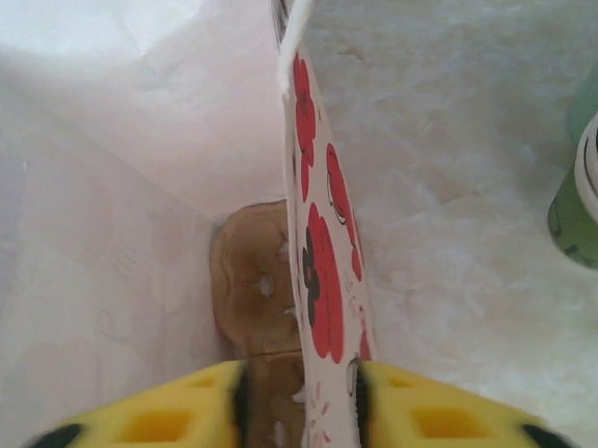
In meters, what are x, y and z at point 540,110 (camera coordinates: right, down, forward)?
(0.196, -0.092, 0.329)

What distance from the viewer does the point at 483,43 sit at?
1.183 feet

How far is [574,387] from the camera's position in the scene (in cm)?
26.7

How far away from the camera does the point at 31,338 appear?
0.495ft

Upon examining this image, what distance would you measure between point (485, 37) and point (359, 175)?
169mm

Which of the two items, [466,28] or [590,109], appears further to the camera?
[466,28]

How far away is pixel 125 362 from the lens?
0.634 ft

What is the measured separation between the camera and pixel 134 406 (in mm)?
70

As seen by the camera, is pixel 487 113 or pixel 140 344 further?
pixel 487 113

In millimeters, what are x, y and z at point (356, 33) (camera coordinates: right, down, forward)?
(57, -187, 400)

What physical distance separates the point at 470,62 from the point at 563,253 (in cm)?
18.1

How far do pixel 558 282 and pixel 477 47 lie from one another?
0.702ft

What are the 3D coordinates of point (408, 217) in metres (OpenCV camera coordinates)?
(0.089, -0.005, 0.331)

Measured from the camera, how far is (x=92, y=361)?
17.5 cm

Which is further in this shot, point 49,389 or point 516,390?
point 516,390

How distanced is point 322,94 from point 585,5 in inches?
9.25

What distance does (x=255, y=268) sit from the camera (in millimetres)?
293

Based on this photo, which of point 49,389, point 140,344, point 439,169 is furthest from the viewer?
point 439,169

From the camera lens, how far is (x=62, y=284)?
168mm

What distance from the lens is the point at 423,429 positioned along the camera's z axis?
71 millimetres

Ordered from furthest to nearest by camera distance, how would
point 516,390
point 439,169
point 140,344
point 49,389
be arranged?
1. point 439,169
2. point 516,390
3. point 140,344
4. point 49,389

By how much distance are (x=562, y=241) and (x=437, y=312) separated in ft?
0.317

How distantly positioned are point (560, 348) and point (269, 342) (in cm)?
19.9
